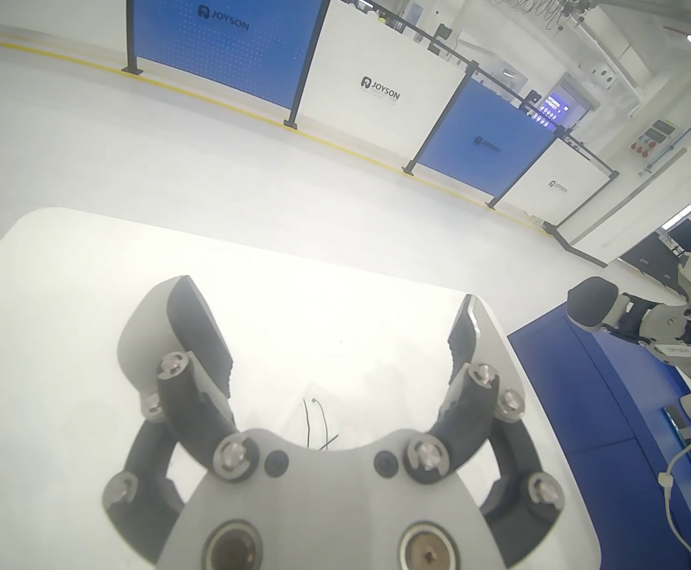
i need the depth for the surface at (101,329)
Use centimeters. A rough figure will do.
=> 33
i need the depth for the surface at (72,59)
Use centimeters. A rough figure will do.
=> 197
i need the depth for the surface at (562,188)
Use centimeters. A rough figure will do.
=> 359
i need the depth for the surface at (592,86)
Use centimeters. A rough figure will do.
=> 336
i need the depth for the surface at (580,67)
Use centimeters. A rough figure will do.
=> 322
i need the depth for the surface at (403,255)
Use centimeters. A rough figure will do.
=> 210
